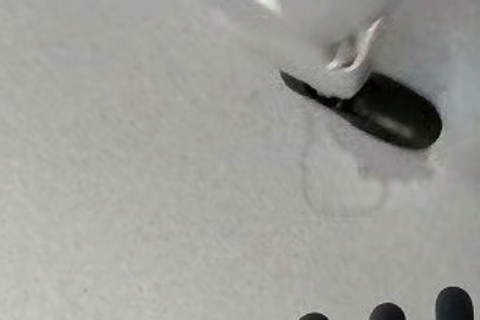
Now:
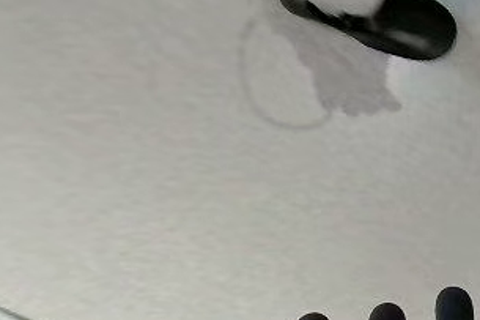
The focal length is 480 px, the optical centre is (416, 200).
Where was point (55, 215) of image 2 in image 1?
[32, 241]
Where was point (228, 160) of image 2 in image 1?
[208, 214]
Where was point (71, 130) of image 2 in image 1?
[68, 164]
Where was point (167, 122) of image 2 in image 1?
[158, 170]
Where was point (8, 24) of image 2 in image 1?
[38, 62]
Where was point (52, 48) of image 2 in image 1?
[71, 88]
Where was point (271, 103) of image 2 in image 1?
[259, 167]
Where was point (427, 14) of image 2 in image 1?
[418, 108]
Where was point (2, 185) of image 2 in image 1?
out of view
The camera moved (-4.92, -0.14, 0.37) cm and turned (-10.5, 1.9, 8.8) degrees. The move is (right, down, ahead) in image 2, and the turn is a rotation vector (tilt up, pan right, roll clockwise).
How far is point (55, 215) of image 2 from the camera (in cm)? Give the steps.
Match in image 1: (32, 241)
Lens distortion: small
Without the rotation = (32, 241) rotated by (10.5, -1.9, -8.8) degrees = (14, 214)
Parallax in x = 14 - 55 = -41 px
Pixels from centre = 14 - 416 = -402 px
Depth = (focal length * move right - pixels from centre * move ahead) / parallax = (480 * (-4.92) - (-402) * 0.37) / (-41) = (-2361.6 - (-148.74)) / (-41) = -2212.86 / (-41) = 54.0 cm
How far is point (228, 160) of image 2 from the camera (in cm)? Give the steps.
Match in image 1: (208, 214)
Lens distortion: small
Without the rotation = (208, 214) rotated by (10.5, -1.9, -8.8) degrees = (186, 159)
Parallax in x = 186 - 228 = -42 px
Pixels from centre = 186 - 416 = -230 px
Depth = (focal length * move right - pixels from centre * move ahead) / parallax = (480 * (-4.92) - (-230) * 0.37) / (-42) = (-2361.6 - (-85.1)) / (-42) = -2276.5 / (-42) = 54.2 cm
